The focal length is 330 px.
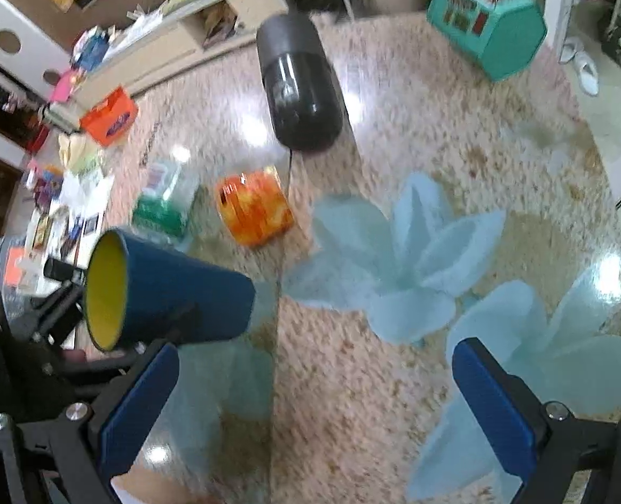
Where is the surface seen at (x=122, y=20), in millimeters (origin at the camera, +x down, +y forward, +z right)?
(-1635, 1588, -1352)

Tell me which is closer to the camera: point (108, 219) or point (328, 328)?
point (328, 328)

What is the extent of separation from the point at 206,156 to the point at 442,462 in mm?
384

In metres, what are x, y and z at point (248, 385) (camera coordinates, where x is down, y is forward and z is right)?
(0.114, 0.258, -0.053)

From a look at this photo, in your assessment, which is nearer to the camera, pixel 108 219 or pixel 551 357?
pixel 551 357

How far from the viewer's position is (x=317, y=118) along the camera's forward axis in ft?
0.86

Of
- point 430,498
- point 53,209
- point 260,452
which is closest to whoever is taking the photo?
point 430,498

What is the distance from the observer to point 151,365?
0.09 meters

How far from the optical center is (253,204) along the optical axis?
0.795 feet

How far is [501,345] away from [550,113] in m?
0.22

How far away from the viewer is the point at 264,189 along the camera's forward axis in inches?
9.59

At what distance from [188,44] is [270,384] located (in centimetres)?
208.5

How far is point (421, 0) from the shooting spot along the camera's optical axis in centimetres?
133.2

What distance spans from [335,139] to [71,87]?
8.962 feet

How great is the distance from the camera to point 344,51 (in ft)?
1.10

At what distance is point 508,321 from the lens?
20.2cm

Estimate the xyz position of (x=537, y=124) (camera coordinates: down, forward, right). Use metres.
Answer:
(-0.118, 0.231, 0.210)

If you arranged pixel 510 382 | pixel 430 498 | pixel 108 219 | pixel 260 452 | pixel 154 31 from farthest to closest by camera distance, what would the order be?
pixel 154 31
pixel 108 219
pixel 260 452
pixel 430 498
pixel 510 382

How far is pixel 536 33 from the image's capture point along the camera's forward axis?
203mm

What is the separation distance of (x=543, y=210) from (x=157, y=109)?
52.2cm

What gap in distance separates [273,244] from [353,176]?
0.09 meters

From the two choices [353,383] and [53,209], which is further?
[53,209]

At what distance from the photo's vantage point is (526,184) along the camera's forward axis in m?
0.22
